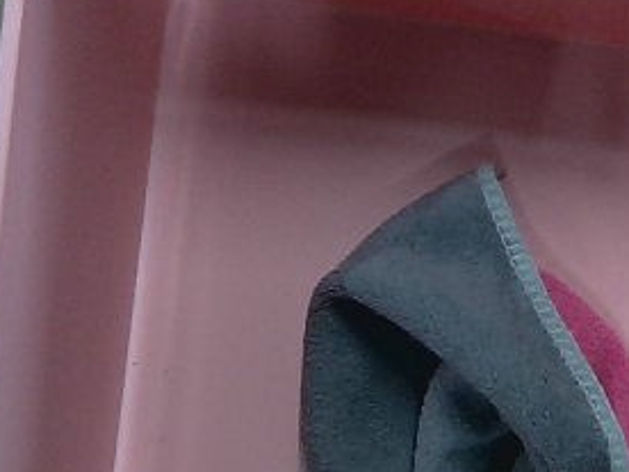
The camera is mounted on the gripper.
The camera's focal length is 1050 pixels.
Input: From where this photo was taken, how far away is the spot at pixel 270,103?
Output: By my estimate, the spot at pixel 270,103 is 366 millimeters from the camera.
Input: Can you tell how far the spot at pixel 169,74 is from the camera?
Output: Relative to the camera, the spot at pixel 169,74 sits at a depth of 370 millimeters.
Input: Distance from the spot at pixel 244,315 to the spot at pixel 450,74?
Output: distance from the spot at pixel 450,74 to the spot at pixel 244,315 is roughly 109 millimeters
Input: Give me the range from the camera to the spot at pixel 226,368.
Output: From the lens, the spot at pixel 226,368 is about 369 millimeters away.
Input: How far does the camera sit from the spot at pixel 194,172?
Output: The spot at pixel 194,172 appears at a camera distance of 370 millimeters.
Input: How far away from the viewer does the spot at pixel 244,315 sit?
Output: From the lens, the spot at pixel 244,315 is about 368 millimeters away.
